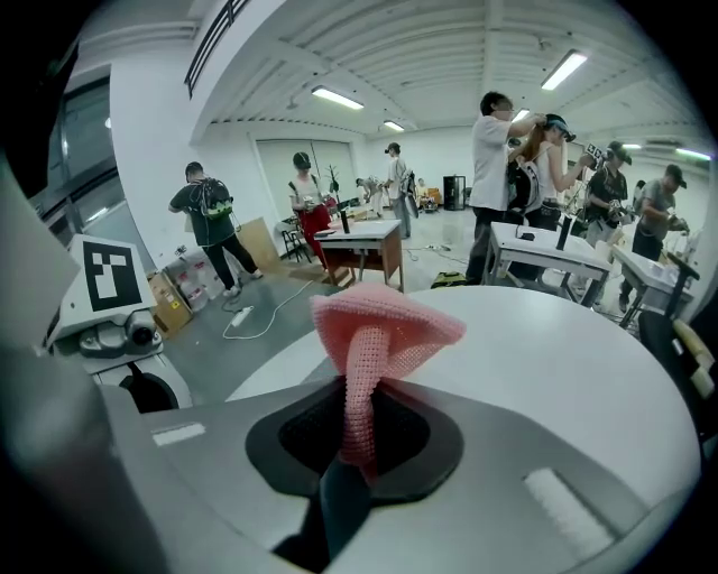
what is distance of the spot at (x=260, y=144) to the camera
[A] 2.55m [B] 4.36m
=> A
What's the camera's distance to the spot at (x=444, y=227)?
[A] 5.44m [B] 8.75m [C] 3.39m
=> C
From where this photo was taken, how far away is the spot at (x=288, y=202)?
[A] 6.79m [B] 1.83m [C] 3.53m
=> C
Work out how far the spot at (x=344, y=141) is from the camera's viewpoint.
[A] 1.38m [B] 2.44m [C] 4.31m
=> C
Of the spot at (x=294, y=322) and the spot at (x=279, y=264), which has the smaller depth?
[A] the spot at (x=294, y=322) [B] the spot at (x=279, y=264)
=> A
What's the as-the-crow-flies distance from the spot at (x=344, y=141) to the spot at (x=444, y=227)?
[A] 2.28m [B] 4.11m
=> B
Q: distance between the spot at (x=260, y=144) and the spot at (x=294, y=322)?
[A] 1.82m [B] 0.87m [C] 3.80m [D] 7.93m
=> C
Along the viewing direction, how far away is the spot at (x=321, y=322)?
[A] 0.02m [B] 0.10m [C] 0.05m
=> B
